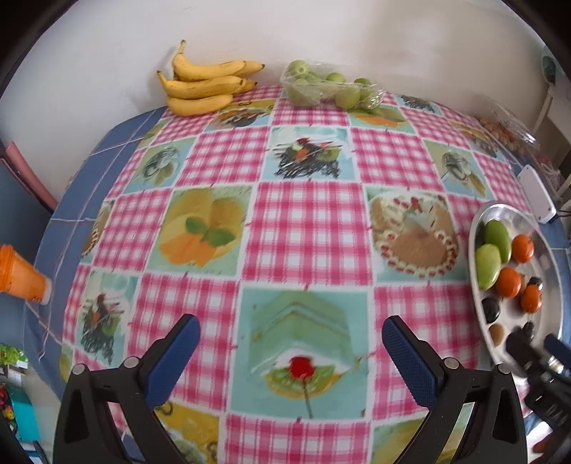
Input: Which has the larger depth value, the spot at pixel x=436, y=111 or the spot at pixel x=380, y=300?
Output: The spot at pixel x=436, y=111.
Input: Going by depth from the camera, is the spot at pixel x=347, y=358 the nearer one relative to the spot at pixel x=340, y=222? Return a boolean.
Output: True
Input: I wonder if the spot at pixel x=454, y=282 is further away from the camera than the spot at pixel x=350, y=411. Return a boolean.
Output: True
